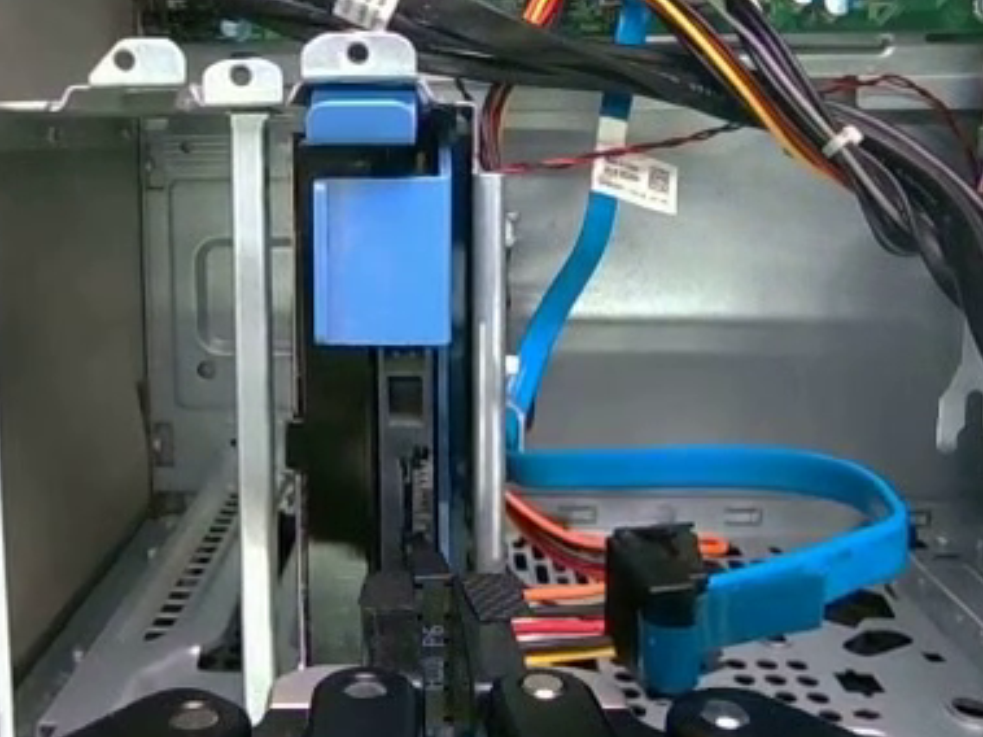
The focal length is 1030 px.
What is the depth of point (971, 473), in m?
0.308
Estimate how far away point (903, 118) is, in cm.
29.5
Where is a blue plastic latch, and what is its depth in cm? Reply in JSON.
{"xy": [379, 229], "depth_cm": 15.9}
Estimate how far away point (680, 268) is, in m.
0.313
